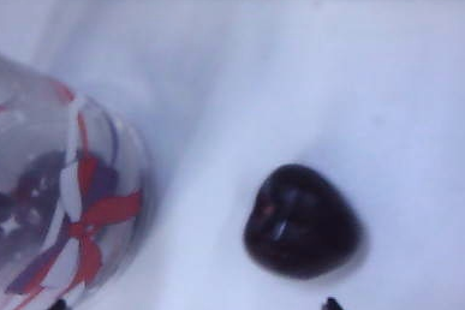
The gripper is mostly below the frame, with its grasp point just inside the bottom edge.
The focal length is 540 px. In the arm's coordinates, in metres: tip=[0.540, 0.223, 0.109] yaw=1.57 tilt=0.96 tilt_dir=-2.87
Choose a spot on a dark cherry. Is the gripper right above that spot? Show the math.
Dark cherry: pixel (302, 232)
Going straight down, the gripper lands at: (304, 301)
Offset right in the picture ≈ 0.006 m
Offset up in the picture ≈ 0.016 m
Picture right, in the arm's axes = (cos(yaw), sin(yaw)) = (cos(1.57), sin(1.57)) = (0.001, 1.000)
Picture up, in the arm's axes = (-sin(yaw), cos(yaw)) = (-1.000, 0.001)
Move = offset right × picture right + offset up × picture up = 0.006 × (0.001, 1.000) + 0.016 × (-1.000, 0.001) = (-0.016, 0.006) m
Target = tip + move = (0.540, 0.223) + (-0.016, 0.006) = (0.524, 0.229) m
Length of the move = √((-0.016)² + 0.006²) = 0.017 m
Lined up (within 0.02 m)? 0.017 < 0.02, so yes
